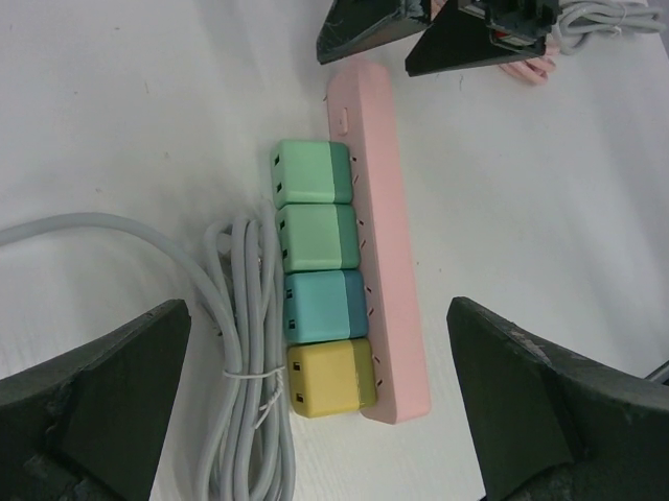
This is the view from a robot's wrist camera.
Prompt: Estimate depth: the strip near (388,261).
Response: Roughly 26.9 cm

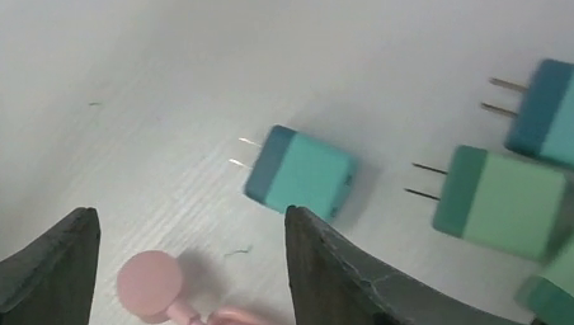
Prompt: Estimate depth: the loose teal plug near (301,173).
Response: Roughly 27.7 cm

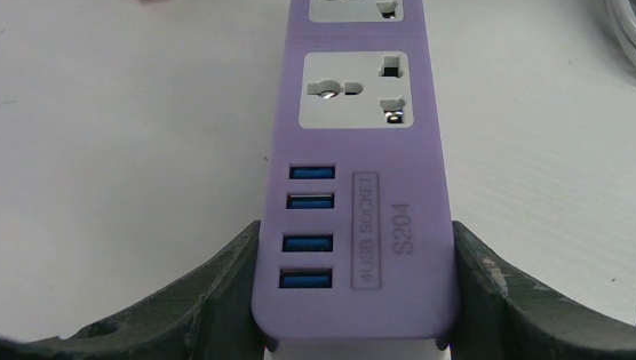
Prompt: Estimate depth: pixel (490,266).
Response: Roughly 10.3 cm

